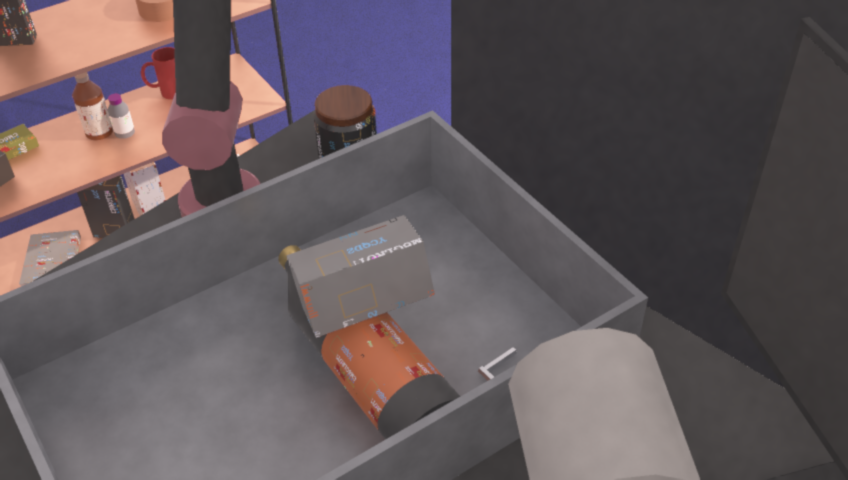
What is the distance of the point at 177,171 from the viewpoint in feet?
8.910

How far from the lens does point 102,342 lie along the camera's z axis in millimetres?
1139

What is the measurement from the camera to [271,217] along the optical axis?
1.188 m

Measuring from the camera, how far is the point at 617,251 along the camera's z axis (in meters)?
1.645

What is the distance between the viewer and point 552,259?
3.720ft

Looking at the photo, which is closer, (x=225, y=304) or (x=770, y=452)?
(x=770, y=452)

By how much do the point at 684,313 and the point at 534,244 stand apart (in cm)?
55.8

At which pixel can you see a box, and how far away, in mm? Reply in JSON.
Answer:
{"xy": [361, 275], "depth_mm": 1003}

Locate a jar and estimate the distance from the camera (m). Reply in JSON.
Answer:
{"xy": [343, 118], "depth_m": 1.265}

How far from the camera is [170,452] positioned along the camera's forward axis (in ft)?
3.375

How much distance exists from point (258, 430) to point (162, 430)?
10.5 cm

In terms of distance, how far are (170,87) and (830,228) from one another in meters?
1.943

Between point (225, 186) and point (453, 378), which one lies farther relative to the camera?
point (225, 186)

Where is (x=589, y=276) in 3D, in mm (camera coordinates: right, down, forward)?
(185, 41, 1080)

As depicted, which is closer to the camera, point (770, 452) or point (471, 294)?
point (770, 452)

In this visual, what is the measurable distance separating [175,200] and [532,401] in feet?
2.666

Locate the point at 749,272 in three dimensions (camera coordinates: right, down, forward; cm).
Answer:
(32.1, 3.2, 95.2)

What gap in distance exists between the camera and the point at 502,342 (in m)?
1.128

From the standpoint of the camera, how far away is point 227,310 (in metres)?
1.171
